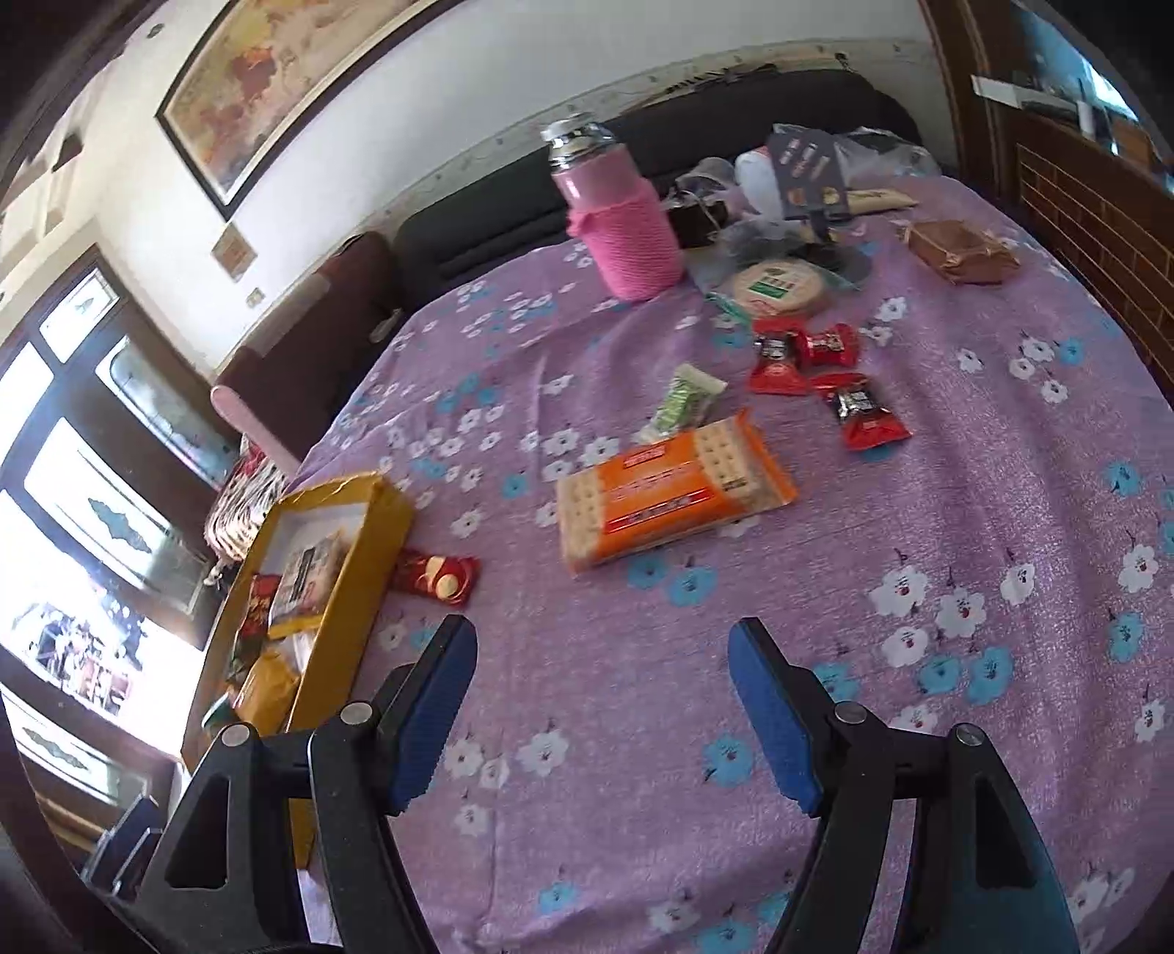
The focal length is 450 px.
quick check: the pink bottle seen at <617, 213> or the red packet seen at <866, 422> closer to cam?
Looks like the red packet.
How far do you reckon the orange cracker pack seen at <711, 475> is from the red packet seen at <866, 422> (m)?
About 0.093m, straight-line.
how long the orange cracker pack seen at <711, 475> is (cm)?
Estimated 11.9cm.
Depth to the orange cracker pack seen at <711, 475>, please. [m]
Around 0.227m.
